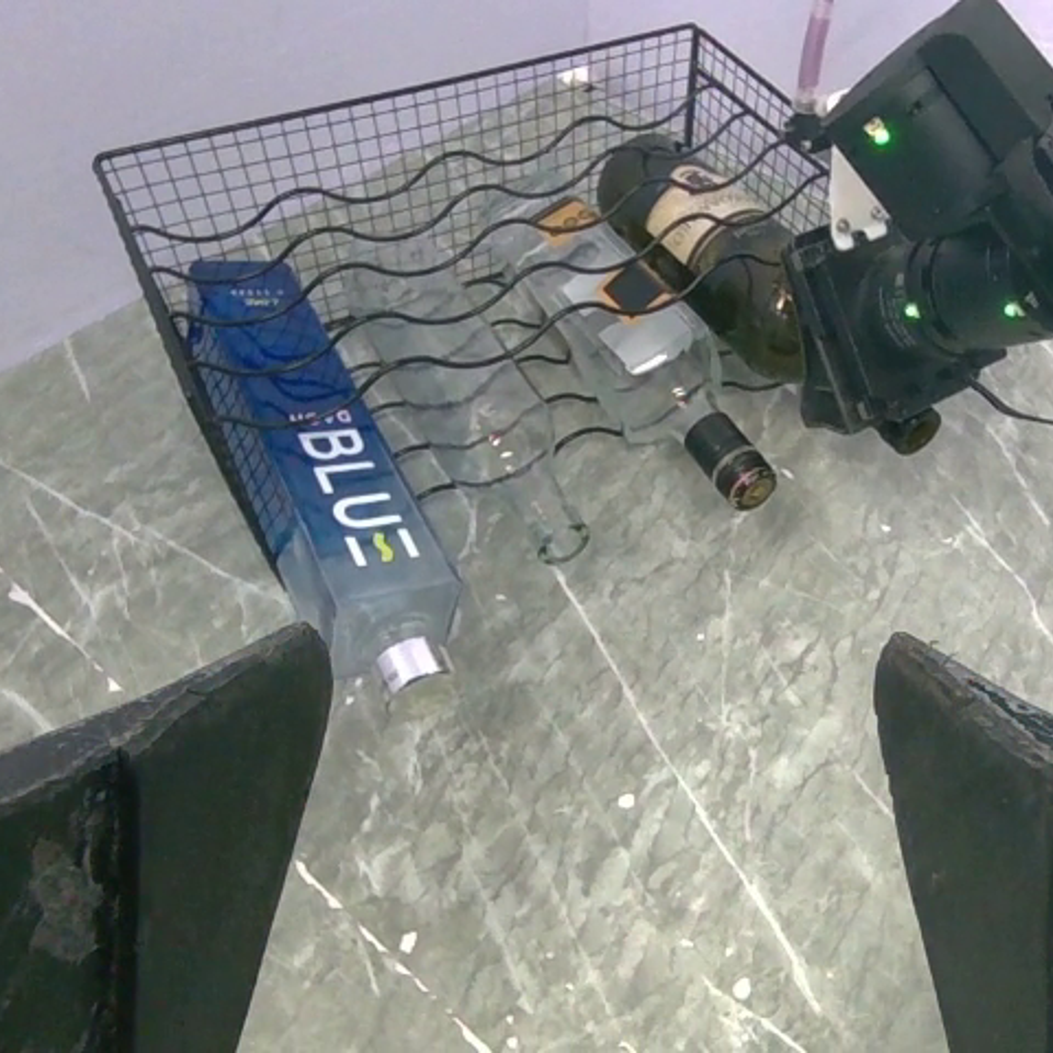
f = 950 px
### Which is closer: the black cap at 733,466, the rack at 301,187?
The black cap

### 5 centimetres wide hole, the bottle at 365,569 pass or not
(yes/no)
No

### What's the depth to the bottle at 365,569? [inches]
~16.4 inches

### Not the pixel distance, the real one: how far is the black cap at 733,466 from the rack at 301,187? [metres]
~0.393 metres

